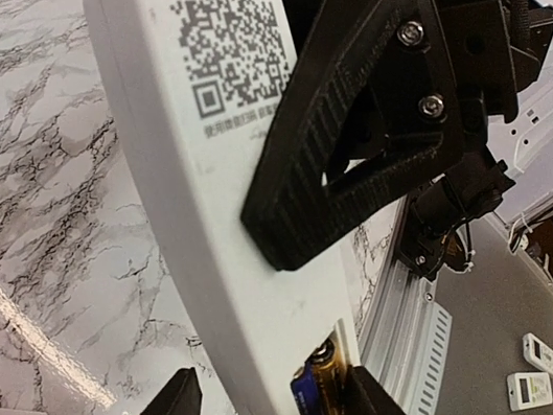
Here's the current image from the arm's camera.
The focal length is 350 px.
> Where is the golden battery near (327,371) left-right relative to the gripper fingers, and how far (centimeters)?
1.5 centimeters to the right
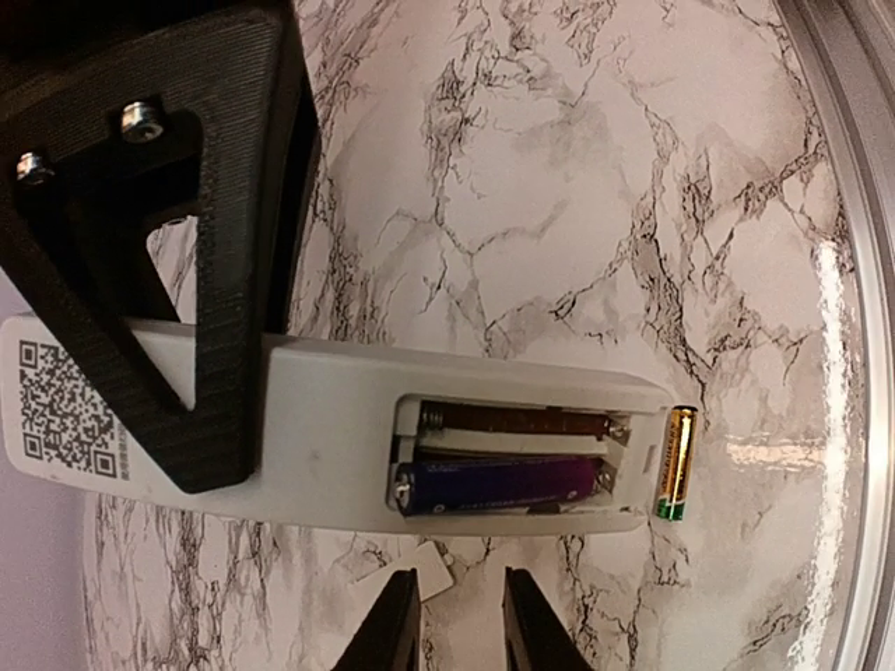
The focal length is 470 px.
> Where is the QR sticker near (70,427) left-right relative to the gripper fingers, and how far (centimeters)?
7.8 centimeters to the left
